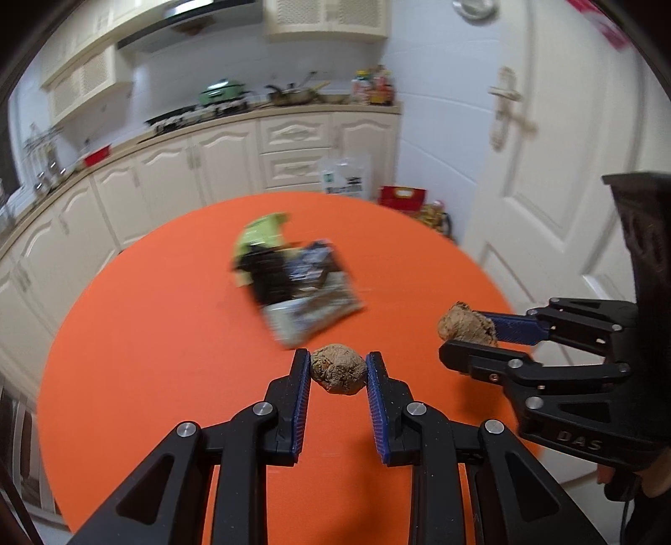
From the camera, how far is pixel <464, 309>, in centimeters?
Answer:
It's 15.8 cm away.
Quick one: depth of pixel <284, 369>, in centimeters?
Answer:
Pixel <284, 369> sits about 22.5 cm away.
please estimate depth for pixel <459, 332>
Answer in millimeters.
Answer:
I'd say 145 mm.
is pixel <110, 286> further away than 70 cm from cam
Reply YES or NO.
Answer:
NO
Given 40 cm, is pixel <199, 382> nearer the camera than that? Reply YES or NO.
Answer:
YES
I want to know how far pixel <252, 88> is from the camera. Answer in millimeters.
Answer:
I'd estimate 1319 mm.
